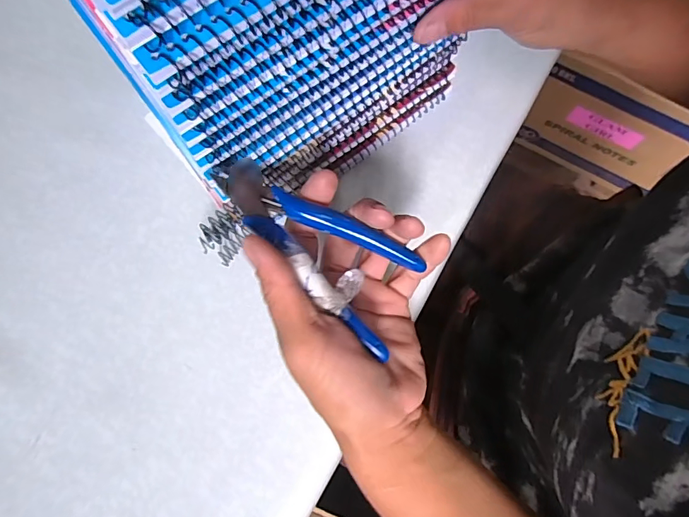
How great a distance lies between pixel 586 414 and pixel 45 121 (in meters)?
0.423

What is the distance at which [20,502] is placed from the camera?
28.6cm

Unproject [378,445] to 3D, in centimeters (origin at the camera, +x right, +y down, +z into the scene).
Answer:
(1.6, 8.8, 20.7)

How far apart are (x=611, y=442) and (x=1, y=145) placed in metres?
0.448

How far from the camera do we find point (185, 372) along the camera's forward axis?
11.99 inches

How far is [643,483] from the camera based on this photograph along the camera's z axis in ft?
0.595

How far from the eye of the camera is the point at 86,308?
31.6 centimetres

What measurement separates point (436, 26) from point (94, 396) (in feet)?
1.032

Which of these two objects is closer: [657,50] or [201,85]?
[201,85]

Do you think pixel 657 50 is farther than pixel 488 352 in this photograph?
No

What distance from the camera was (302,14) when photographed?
0.601 feet

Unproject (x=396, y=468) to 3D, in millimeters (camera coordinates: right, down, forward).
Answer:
(25, 100, 210)

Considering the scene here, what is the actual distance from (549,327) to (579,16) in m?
0.189

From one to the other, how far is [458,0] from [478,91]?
13.5cm

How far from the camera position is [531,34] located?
0.243 meters

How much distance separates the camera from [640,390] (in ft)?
0.648

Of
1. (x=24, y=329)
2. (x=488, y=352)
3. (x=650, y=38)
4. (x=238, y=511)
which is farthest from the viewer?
(x=488, y=352)

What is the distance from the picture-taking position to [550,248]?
0.400 metres

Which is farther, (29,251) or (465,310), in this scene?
(465,310)

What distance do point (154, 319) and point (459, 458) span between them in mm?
219

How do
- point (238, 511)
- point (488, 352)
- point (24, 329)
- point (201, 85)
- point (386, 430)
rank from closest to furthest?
1. point (201, 85)
2. point (386, 430)
3. point (238, 511)
4. point (24, 329)
5. point (488, 352)

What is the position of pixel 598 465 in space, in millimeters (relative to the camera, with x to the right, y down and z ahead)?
(116, 95, 202)

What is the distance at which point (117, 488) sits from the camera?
28.8 cm
